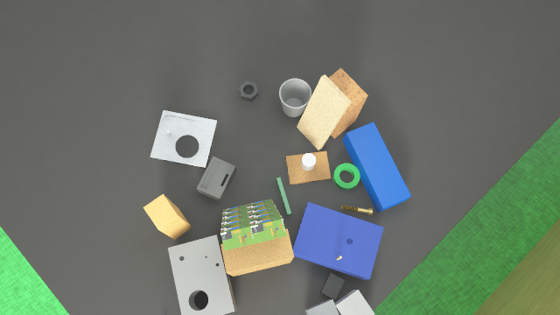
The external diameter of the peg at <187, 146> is 2.0 inches.
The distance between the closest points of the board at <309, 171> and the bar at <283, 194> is 0.7 inches.
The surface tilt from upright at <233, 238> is 70 deg.
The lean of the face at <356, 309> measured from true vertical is 90 deg.
